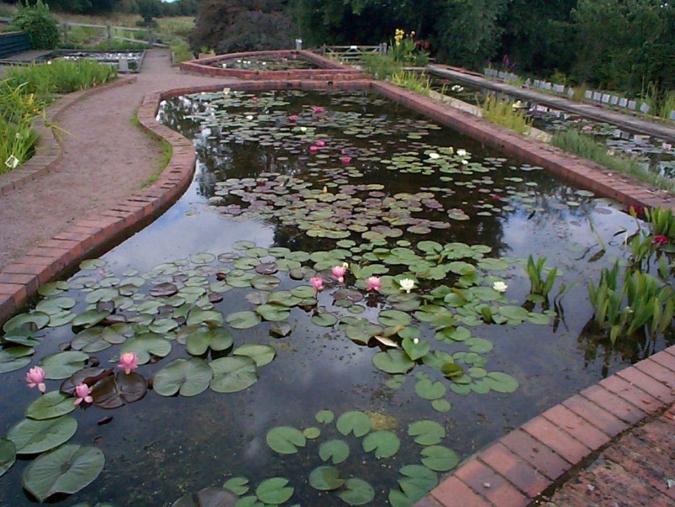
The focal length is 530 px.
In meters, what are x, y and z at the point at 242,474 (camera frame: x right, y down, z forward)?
(-0.28, 0.64, 1.55)

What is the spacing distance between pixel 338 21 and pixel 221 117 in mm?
11640

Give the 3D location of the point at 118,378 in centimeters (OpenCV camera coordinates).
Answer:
(-79, 45, 191)

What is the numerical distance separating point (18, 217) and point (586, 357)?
124 inches

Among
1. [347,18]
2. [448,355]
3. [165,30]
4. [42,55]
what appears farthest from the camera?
[165,30]

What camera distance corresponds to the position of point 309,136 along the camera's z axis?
5480 mm

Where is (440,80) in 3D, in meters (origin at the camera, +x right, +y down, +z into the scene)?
(2.01, -3.39, 10.42)

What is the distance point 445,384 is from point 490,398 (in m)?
0.16

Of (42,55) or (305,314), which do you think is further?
(42,55)

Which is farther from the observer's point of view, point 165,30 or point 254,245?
point 165,30

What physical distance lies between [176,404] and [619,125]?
20.4 feet

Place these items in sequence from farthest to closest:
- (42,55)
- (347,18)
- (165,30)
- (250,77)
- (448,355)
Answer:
(165,30) → (347,18) → (42,55) → (250,77) → (448,355)

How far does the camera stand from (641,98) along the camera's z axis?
6.96 meters

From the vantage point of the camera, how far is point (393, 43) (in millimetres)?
15703

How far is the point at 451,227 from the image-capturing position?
3307mm

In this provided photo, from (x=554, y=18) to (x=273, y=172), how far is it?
1626 cm

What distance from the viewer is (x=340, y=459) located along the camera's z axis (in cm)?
160

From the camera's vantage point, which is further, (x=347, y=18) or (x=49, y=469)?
(x=347, y=18)

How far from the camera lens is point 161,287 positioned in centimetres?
250

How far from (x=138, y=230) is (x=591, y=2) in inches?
438

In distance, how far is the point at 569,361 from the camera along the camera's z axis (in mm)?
2096

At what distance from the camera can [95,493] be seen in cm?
148

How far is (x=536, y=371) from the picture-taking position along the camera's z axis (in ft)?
6.65
